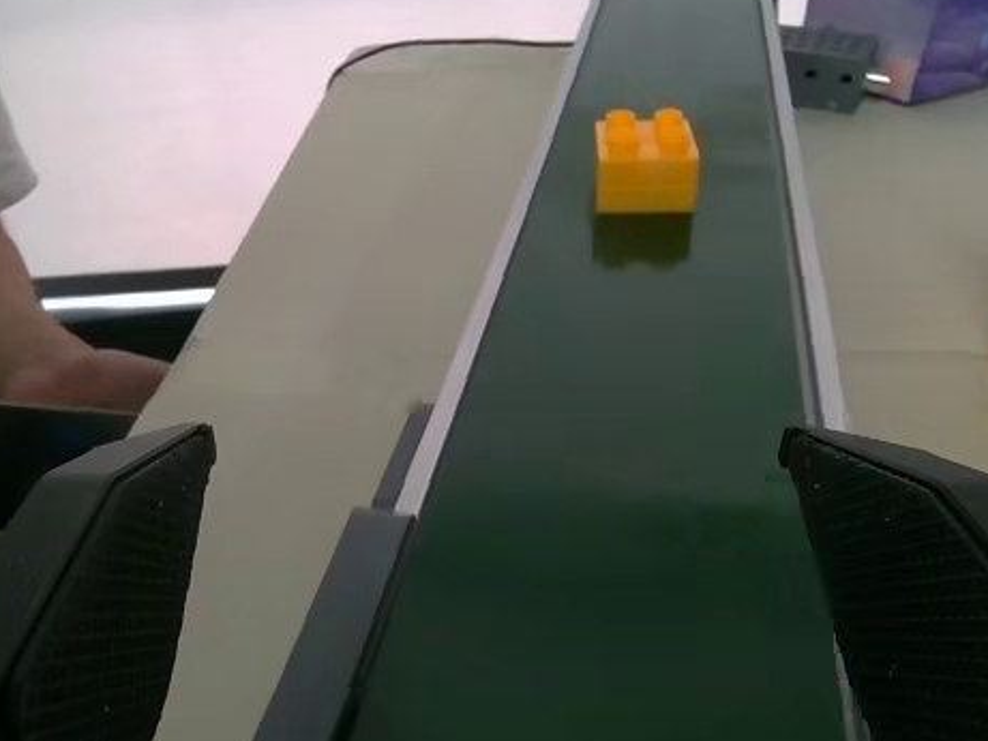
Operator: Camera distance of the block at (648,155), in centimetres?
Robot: 26.3 cm from the camera.
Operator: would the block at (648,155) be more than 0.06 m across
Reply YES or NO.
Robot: NO
